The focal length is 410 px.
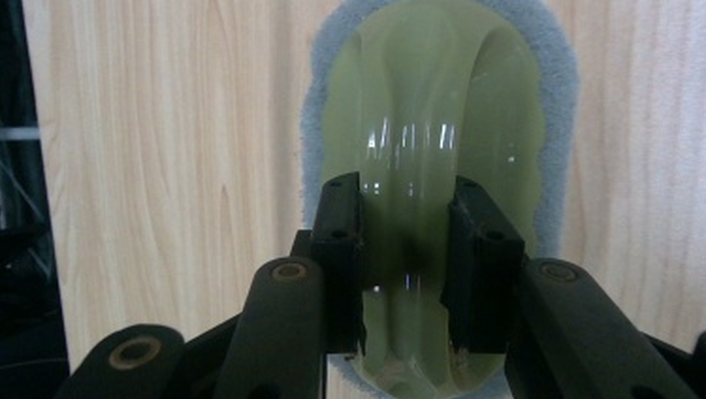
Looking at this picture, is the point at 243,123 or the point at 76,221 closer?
the point at 243,123

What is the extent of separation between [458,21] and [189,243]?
0.207 metres

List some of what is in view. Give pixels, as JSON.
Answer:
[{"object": "clear glass", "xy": [409, 159]}]

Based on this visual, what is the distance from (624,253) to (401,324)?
0.300ft

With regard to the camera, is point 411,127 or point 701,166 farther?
point 701,166

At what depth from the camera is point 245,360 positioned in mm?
54

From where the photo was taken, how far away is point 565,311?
0.062 meters

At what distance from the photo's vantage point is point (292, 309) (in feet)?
0.211

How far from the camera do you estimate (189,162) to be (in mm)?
236

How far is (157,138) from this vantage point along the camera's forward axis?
0.247 m

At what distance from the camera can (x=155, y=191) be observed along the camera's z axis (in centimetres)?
25.6

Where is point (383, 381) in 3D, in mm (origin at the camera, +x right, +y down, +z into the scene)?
(7, 45, 100)

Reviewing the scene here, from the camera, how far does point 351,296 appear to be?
0.078 meters

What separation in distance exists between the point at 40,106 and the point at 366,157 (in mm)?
324

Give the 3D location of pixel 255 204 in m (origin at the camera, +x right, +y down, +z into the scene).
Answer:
(-0.051, 0.002, 0.216)

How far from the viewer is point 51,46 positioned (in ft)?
0.944

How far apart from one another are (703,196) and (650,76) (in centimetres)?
4.1

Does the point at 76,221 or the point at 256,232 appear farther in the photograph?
the point at 76,221
